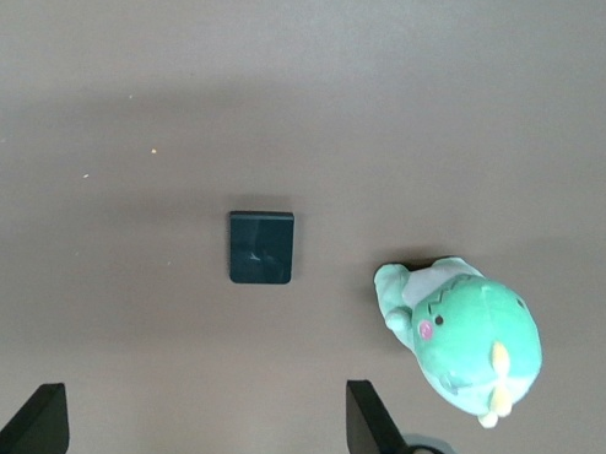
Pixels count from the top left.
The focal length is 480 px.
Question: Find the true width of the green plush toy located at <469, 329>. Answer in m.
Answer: 0.099 meters.

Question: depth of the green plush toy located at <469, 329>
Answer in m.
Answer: 0.389 meters.

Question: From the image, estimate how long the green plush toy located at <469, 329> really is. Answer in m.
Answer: 0.182 meters.

